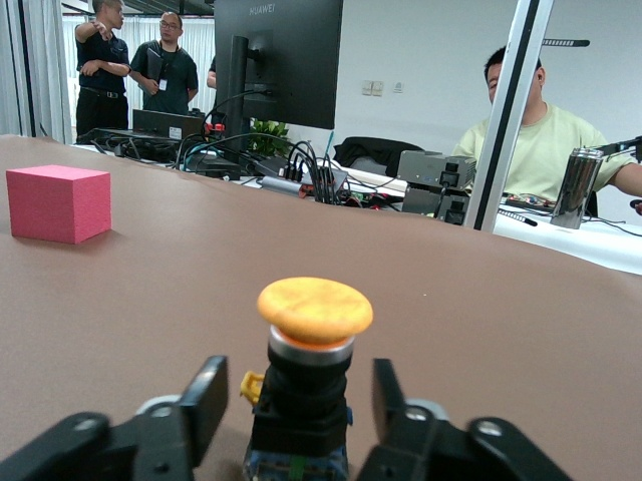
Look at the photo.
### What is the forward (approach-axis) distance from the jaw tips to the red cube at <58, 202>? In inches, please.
7.1 in

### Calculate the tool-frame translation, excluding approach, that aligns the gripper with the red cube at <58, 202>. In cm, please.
22.1 cm left and 8.3 cm up

